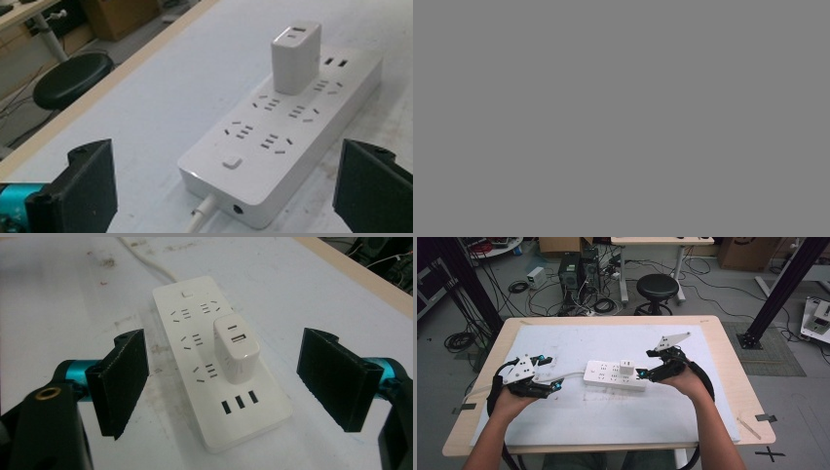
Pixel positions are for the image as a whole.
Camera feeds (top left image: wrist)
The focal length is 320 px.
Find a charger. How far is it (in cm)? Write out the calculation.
Location: (295, 57)
Opposite edges: (295, 22), (295, 94)
Size in pixels = 94 - 22 = 72 px
Real size ≈ 6.3 cm
Distance from the camera = focal length · real size / size in pixels = 320 · 6.3 / 72 = 28.0 cm
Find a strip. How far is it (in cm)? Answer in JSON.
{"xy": [287, 138], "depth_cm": 25.7}
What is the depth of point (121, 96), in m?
0.44
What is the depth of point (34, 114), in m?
1.97
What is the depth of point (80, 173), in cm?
8.1
